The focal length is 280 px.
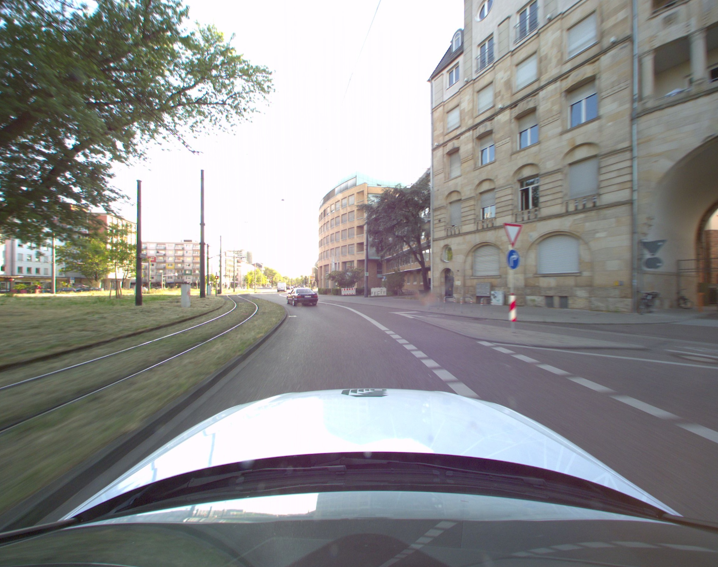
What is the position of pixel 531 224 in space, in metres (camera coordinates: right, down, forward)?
(10.98, -3.73, 17.57)

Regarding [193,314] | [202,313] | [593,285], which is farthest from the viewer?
[593,285]

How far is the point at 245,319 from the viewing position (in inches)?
462

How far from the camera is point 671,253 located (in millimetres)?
16244

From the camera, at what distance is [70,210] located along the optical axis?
1090 centimetres

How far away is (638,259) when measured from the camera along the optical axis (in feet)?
44.2

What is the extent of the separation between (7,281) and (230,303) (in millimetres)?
75533

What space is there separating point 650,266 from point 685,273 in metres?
8.44

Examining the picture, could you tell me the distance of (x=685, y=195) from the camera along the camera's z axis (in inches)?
631

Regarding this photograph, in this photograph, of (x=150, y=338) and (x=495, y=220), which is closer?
(x=150, y=338)

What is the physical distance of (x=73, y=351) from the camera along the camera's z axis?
609 centimetres

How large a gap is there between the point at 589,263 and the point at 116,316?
73.5ft

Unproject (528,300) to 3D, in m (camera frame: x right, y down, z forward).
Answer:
(10.94, 1.12, 17.84)

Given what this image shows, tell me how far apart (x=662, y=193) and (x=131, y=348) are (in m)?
23.5

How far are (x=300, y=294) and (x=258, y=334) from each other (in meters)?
13.0

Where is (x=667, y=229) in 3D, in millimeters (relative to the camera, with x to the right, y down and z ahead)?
(17865, -3067, 15920)

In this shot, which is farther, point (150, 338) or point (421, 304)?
point (421, 304)

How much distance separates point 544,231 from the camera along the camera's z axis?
16.9 metres

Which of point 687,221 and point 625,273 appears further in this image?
point 687,221

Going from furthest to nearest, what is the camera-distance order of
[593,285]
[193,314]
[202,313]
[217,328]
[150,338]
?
[593,285] → [202,313] → [193,314] → [217,328] → [150,338]

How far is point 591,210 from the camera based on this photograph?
14.9m

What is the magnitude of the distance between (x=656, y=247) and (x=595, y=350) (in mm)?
14446

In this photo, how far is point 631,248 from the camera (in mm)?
13618
